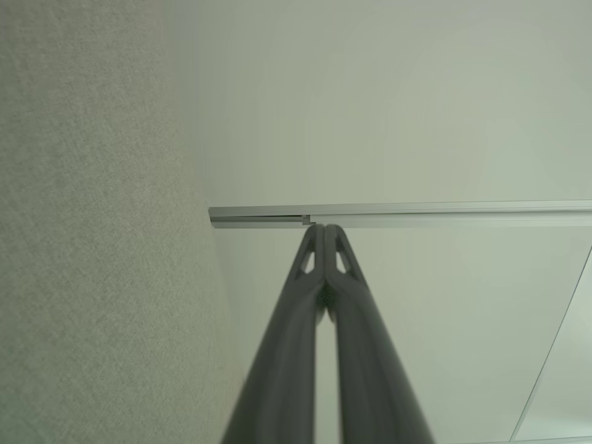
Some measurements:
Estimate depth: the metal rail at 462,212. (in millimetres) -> Approx. 727mm
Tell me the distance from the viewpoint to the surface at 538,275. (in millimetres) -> Approx. 791mm
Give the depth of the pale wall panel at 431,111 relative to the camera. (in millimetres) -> Approx. 621mm
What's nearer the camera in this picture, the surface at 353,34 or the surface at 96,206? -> The surface at 96,206
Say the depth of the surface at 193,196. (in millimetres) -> Approx. 389mm
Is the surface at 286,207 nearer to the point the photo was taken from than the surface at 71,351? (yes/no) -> No
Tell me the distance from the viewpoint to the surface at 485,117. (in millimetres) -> Approx. 612mm
